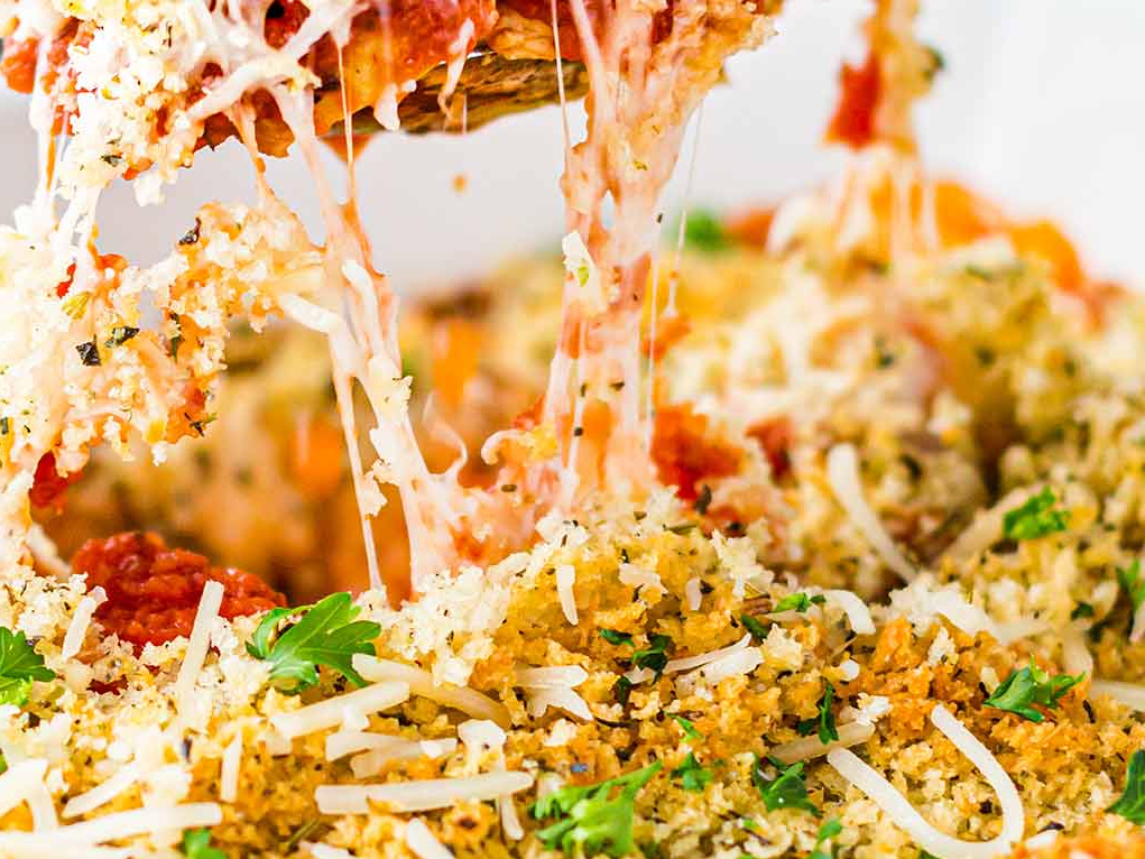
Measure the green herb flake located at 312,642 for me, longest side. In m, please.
0.013
